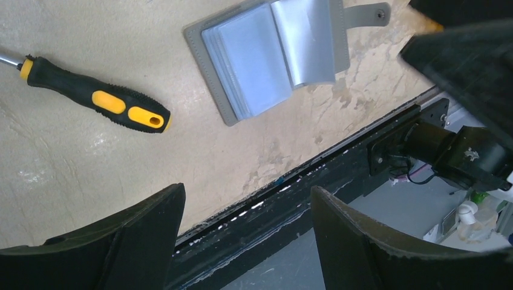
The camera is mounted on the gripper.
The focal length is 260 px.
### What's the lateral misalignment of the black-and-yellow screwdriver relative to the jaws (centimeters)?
9.2 to the left

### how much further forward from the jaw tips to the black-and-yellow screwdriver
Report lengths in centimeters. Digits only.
7.6

